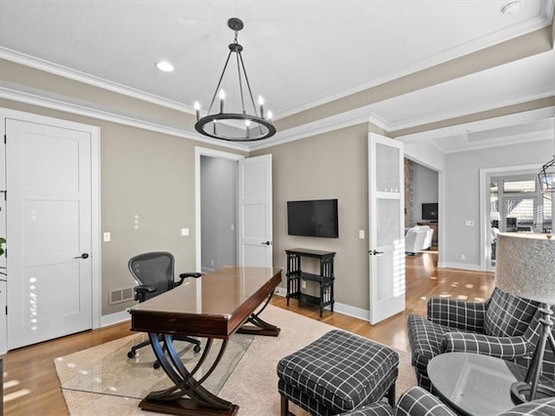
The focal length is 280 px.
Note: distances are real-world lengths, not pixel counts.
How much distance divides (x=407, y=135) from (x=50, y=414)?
4.56 metres

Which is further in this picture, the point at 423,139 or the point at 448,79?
the point at 423,139

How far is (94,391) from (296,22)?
3.29 meters

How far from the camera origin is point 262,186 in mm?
4749

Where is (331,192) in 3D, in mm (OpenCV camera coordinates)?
(793, -218, 4047)

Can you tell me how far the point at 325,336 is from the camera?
6.94ft

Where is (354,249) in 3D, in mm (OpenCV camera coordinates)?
(1056, 567, 3808)

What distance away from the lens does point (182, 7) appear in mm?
2105

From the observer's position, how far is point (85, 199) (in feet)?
11.5

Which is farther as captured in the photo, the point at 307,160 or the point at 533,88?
the point at 307,160

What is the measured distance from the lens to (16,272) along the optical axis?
3.06 metres

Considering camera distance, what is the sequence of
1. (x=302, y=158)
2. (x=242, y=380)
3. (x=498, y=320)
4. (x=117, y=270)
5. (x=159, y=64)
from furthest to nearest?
(x=302, y=158), (x=117, y=270), (x=159, y=64), (x=242, y=380), (x=498, y=320)

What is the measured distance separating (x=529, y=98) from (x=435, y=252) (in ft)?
23.3

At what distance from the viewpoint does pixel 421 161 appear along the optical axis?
5.81 meters

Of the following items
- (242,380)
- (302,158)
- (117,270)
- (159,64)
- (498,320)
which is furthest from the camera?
(302,158)

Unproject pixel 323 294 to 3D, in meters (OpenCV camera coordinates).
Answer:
(0.65, 1.20, 3.90)

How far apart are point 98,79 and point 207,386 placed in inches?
132

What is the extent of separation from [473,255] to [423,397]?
6.59m

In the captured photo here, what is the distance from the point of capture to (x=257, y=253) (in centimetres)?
475

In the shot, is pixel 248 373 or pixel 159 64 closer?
pixel 248 373

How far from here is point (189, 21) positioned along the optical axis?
227 cm

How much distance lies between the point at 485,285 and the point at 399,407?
17.3 ft

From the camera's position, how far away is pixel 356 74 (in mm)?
3036
